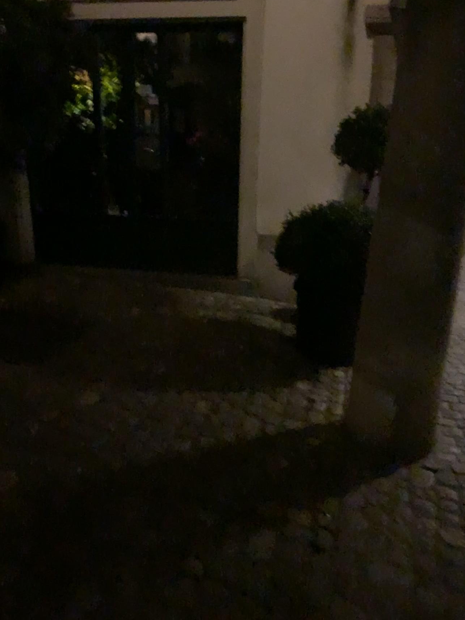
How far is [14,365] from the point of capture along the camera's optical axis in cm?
334

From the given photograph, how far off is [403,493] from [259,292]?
2562mm

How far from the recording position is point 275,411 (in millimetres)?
3004

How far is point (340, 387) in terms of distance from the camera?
3331 mm

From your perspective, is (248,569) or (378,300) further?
(378,300)

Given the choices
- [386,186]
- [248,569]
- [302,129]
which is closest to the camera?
[248,569]

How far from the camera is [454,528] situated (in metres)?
2.20

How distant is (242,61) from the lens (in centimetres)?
427

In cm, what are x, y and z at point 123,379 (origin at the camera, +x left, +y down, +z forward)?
(61, 39, 324)

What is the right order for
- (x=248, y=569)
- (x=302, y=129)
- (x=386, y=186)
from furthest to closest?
(x=302, y=129)
(x=386, y=186)
(x=248, y=569)

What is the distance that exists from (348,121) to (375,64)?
567 mm

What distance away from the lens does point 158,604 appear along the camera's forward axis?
5.79ft

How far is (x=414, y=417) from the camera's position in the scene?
2559 mm

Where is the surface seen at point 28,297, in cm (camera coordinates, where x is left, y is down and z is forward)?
(156, -9, 443)

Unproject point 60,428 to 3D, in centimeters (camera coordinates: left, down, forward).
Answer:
(80, 55, 271)

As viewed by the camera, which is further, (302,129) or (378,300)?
(302,129)

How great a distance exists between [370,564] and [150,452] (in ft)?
3.42

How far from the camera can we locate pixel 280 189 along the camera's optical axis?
4.47 meters

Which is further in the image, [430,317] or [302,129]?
[302,129]

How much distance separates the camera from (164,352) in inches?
142

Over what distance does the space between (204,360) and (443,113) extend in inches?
77.2

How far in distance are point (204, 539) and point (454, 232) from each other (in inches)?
60.7

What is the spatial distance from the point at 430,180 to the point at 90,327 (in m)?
2.48
